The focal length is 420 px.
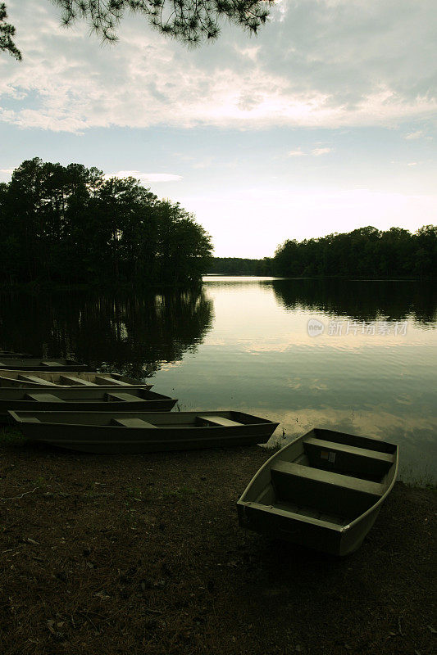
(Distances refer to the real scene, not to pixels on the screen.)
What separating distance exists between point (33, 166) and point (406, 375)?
69.9 meters

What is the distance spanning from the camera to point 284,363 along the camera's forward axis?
1783 centimetres

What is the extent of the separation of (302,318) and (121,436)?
2747 centimetres

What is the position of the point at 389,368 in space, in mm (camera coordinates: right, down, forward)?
(6845, 1621, 16734)

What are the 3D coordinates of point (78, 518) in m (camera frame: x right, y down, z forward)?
(-1.93, 2.64, 5.78)

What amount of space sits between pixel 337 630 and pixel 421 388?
11208mm

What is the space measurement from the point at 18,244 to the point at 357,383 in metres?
63.0

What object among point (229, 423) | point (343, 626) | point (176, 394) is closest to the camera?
point (343, 626)

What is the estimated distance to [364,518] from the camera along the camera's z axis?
4.62 meters

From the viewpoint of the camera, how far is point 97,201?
243 ft

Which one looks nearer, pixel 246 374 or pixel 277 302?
pixel 246 374

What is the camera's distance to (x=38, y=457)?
7961 millimetres

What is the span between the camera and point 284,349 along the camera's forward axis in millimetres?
21266

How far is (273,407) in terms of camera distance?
12227 mm

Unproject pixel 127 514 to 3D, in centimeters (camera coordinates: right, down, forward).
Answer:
(-131, 269, 602)

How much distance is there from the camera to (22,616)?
3.94 meters

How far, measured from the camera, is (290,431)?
10.4m

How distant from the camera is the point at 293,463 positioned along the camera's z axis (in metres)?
6.62

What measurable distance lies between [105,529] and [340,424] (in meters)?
7.01

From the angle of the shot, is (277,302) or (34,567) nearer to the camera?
(34,567)

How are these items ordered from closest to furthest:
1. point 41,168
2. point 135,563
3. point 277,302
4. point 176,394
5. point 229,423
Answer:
point 135,563
point 229,423
point 176,394
point 277,302
point 41,168

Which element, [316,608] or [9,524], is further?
[9,524]

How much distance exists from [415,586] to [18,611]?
4238 mm
